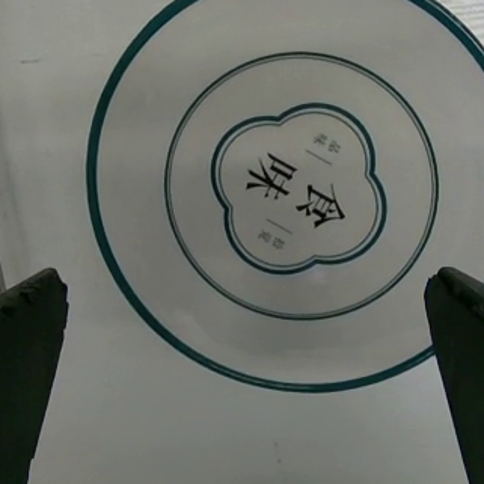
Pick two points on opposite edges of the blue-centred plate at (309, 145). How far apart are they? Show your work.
Actual size: about 18.4 cm
Edges: (156, 331), (452, 15)
Size in the image = sqrt((452 - 156)^2 + (331 - 15)^2) = 433 px
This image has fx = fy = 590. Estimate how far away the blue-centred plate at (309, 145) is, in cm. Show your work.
Depth = focal length * actual size / size in the image = 590 * 18.4 / 433 = 25.1 cm
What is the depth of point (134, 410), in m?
0.295
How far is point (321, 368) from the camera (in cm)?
26.3
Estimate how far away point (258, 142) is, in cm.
25.2
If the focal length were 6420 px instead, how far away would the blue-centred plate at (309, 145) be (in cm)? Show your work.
Depth = focal length * actual size / size in the image = 6420 * 18.4 / 433 = 272.8 cm
